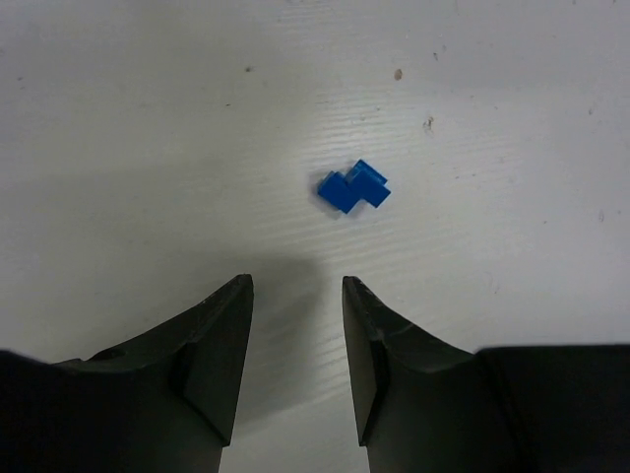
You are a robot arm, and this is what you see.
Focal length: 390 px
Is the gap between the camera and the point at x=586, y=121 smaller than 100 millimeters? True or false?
False

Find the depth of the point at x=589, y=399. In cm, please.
3.1 centimeters, roughly.

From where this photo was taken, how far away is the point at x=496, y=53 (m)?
Approximately 0.199 meters.

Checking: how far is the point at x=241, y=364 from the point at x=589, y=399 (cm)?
~10.6 centimeters

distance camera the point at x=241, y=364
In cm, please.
Estimated at 12.3 centimeters.

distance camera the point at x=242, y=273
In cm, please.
15.4 centimeters.

